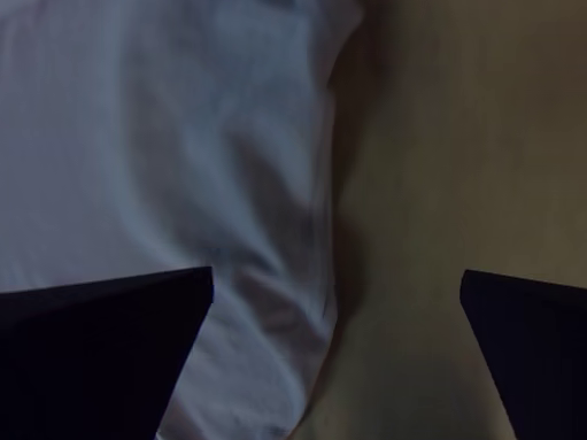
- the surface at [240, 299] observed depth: 19 cm
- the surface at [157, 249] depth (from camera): 21 cm
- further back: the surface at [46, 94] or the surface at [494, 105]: The surface at [46, 94]
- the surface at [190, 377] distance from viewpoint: 23 cm
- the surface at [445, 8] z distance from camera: 16 cm
